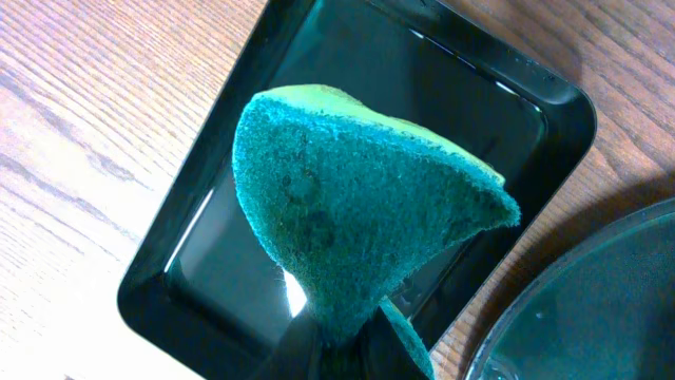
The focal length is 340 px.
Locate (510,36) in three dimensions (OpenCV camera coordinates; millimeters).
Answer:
(107, -96, 211)

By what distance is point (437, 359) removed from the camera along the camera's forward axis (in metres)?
0.246

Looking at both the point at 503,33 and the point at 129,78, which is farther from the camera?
the point at 129,78

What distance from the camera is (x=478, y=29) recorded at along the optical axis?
7.14 inches

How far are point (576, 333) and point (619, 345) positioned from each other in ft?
0.096

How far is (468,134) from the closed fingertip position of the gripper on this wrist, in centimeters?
16.6

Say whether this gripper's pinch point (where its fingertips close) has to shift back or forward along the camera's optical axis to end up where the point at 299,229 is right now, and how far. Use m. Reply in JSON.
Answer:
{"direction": "back", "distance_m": 0.024}

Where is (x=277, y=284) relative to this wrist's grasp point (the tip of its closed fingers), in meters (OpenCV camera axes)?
(-0.045, 0.035, 0.158)

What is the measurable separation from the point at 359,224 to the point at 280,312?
0.211 m

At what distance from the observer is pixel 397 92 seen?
223mm

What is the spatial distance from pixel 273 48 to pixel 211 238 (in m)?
0.141

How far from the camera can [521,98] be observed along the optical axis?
211mm

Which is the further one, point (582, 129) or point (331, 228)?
point (582, 129)

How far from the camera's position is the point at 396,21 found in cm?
21.5

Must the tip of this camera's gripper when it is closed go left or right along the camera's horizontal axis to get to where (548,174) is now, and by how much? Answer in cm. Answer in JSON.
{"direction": "right", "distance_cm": 12.1}

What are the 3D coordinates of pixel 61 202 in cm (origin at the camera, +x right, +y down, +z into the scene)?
(-22.0, 0.9, 26.8)

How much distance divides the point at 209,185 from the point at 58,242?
0.480 ft

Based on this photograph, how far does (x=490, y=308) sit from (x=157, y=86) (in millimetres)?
283

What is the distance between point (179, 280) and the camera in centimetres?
26.1

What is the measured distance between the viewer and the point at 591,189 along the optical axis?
218 millimetres

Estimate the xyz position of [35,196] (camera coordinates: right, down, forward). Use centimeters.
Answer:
(-24.3, 0.5, 27.0)

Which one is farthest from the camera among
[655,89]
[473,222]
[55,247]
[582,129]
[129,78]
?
[55,247]

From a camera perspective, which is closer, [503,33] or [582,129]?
[582,129]

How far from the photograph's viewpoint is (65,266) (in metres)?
0.276

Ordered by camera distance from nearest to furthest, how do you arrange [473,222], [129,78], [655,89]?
[473,222] < [655,89] < [129,78]

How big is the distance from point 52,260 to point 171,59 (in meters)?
0.193

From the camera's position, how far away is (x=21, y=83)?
257mm
